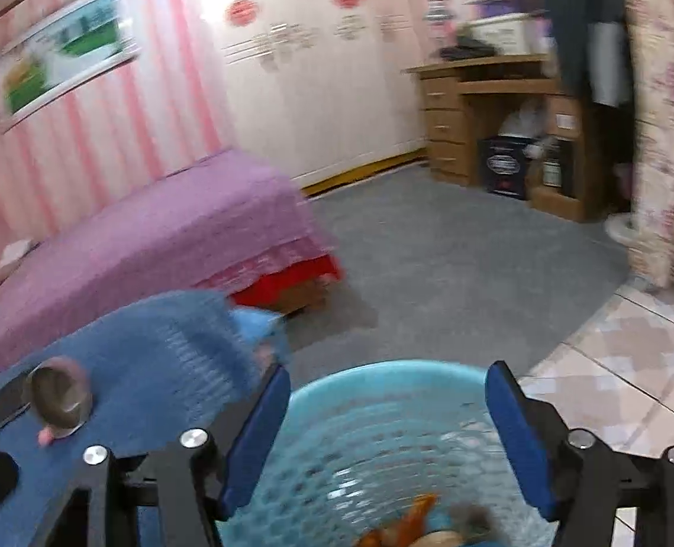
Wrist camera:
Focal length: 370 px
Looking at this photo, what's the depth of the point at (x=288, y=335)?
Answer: 47.4 inches
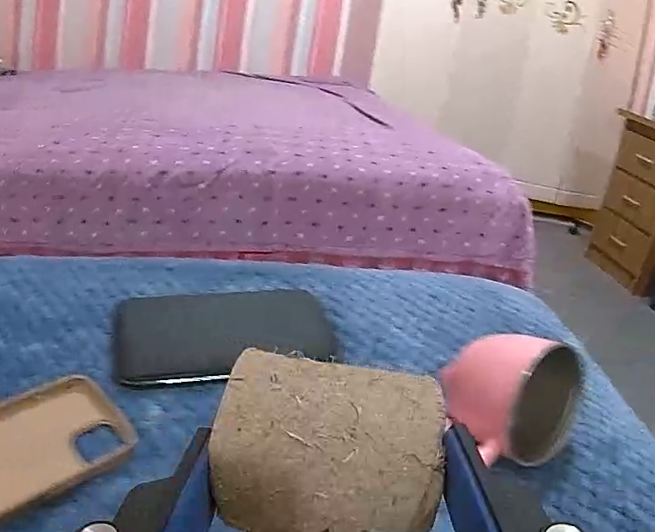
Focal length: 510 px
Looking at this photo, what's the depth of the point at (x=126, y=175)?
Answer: 34.5 inches
